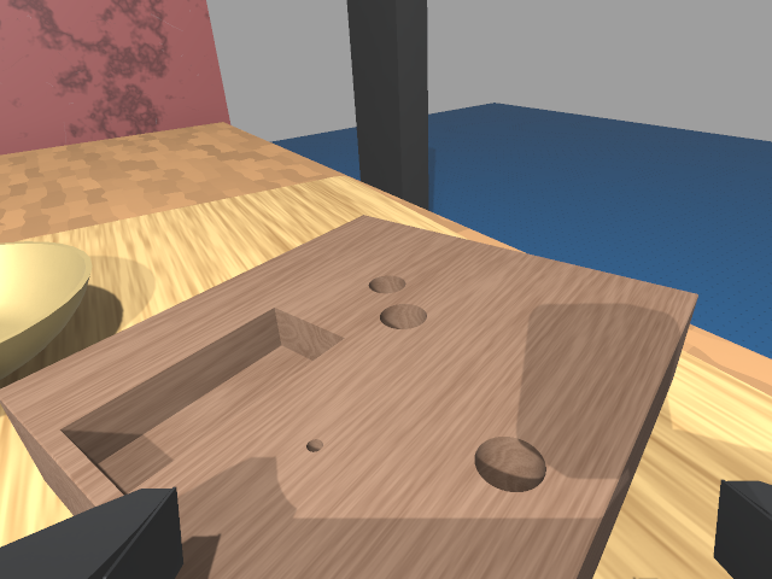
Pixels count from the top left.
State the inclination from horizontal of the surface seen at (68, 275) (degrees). 52 degrees.
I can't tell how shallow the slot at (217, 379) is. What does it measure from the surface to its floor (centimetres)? 1.9 cm.
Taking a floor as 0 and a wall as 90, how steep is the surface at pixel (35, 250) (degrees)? 59 degrees.
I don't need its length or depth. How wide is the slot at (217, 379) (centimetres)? 3.8 cm.
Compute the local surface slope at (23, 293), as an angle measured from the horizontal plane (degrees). 39 degrees.
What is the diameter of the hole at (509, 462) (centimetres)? 1.8 cm.
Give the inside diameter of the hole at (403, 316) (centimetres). 1.8 cm.
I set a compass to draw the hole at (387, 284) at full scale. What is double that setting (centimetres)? 1.6 cm.
